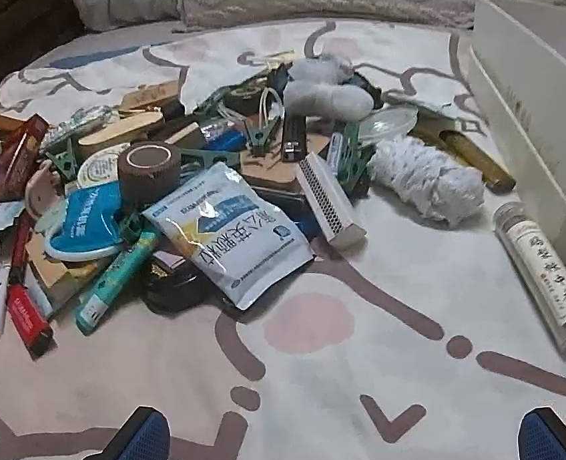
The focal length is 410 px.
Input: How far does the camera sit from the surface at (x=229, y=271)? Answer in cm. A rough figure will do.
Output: 21 centimeters
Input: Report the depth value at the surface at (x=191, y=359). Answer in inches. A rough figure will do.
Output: 8 inches
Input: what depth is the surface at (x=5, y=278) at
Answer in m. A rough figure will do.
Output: 0.26 meters
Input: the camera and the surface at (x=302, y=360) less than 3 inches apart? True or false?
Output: false
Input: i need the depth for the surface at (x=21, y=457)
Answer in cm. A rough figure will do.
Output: 15 centimeters
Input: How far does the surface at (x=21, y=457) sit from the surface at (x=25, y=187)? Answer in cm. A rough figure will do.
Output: 25 centimeters
